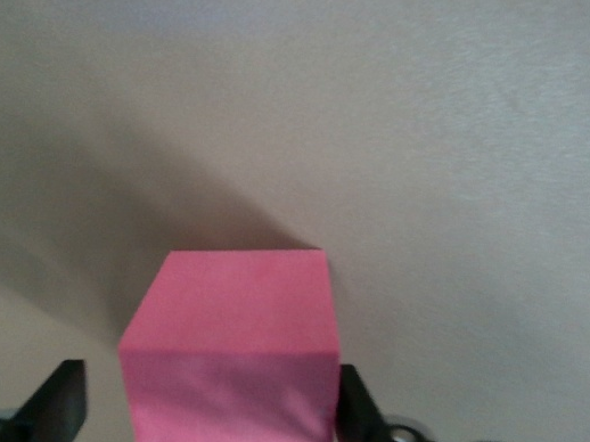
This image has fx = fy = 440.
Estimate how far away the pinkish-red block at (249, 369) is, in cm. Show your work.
Real span ≈ 5.7 cm
Endpoints: (123, 369), (338, 369)
Apparent span = 338 - 123 = 215 px
Distance from the camera = focal length * real span / apparent span = 440 * 5.7 / 215 = 11.7 cm
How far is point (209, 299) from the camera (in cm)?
13.6
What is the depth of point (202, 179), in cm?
15.7
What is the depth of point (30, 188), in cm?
16.5
